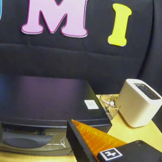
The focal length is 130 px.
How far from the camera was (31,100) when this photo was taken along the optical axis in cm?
28.7

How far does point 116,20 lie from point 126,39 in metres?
0.156

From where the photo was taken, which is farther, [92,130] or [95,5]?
[95,5]

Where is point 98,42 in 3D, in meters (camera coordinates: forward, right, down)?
(0.746, 0.115, -0.248)

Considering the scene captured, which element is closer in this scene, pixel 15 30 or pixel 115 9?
pixel 15 30

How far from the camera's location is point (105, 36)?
2.435 feet

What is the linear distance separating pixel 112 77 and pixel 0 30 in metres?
0.759

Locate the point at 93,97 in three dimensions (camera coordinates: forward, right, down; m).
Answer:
(0.365, 0.037, 0.049)

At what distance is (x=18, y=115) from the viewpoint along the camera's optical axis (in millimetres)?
235

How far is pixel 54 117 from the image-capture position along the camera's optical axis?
26.0 centimetres

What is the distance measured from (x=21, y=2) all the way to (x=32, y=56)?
341mm

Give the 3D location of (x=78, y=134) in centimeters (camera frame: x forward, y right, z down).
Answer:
(12.1, 0.1, 5.8)

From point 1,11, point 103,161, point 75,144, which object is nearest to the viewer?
point 103,161

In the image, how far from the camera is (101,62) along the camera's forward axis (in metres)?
0.812

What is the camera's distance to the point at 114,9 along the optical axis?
27.06 inches

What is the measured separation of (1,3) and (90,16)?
478 millimetres

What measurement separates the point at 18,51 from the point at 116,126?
634 mm

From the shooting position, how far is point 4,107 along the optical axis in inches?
9.56

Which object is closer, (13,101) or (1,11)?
(13,101)

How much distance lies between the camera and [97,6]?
0.648 metres

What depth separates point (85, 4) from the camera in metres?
0.616

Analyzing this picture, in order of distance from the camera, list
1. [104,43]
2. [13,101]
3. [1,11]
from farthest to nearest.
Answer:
1. [104,43]
2. [1,11]
3. [13,101]

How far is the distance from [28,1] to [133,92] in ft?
2.280
